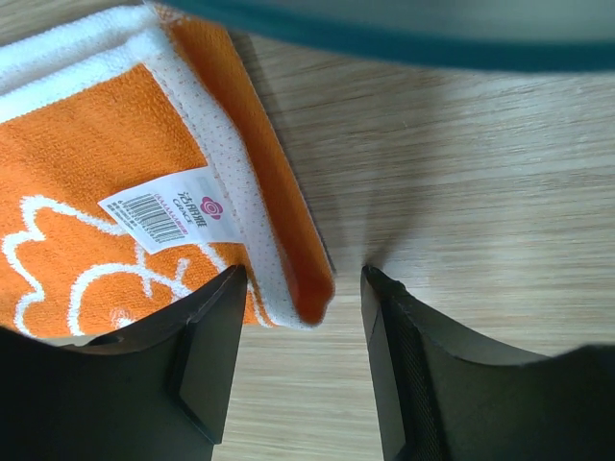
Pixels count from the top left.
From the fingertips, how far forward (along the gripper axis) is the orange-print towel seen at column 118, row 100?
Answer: 2.0 cm
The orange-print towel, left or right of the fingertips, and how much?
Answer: left by 5.5 cm
